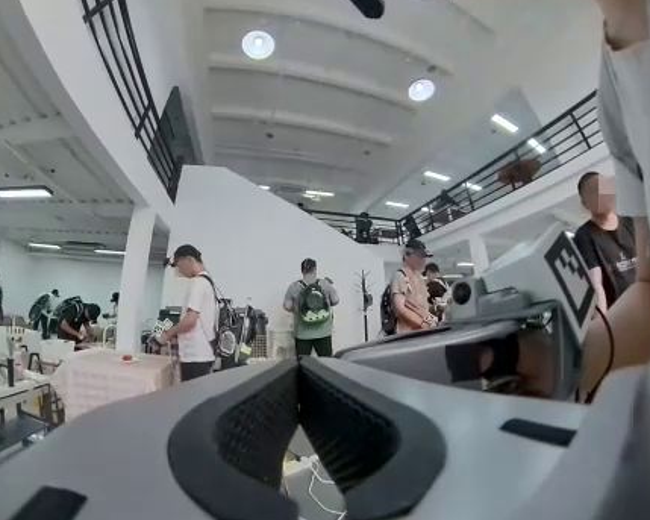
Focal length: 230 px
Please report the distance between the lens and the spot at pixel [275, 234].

3.83 m.

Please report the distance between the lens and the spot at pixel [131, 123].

1.87 m.

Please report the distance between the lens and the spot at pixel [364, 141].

6.55 m.

